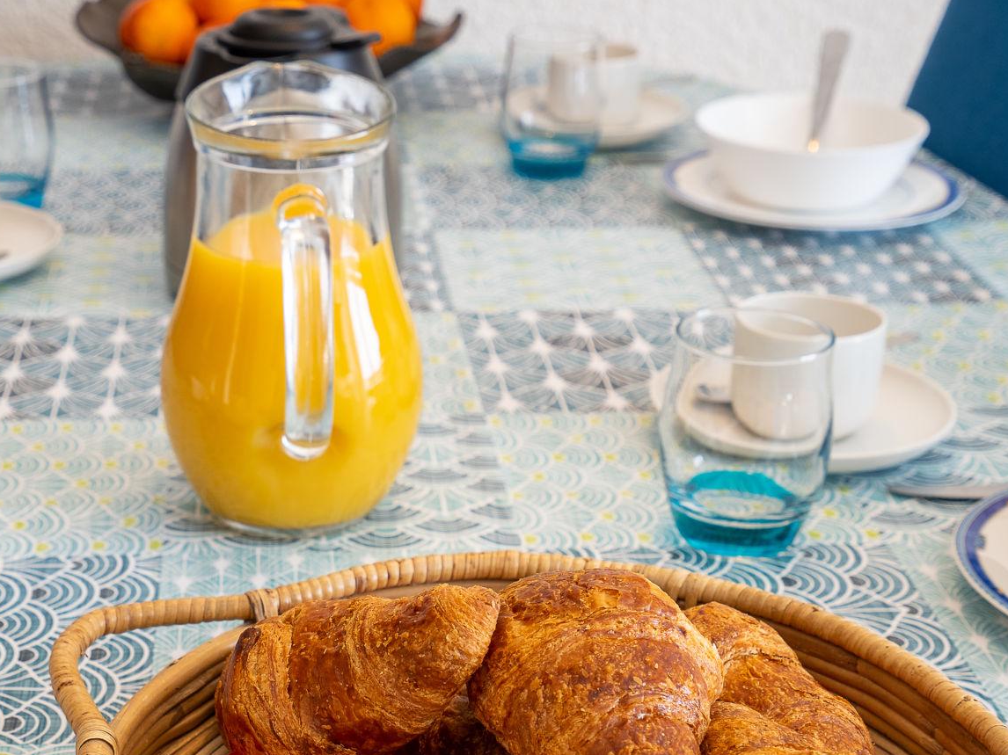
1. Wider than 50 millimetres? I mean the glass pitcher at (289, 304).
yes
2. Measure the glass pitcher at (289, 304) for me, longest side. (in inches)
Around 7.9 inches long.
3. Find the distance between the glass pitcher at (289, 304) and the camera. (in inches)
32.3 inches.
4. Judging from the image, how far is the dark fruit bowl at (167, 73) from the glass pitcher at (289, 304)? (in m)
Just about 0.681 metres.
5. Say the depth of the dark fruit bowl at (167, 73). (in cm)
That's 146.0 centimetres.
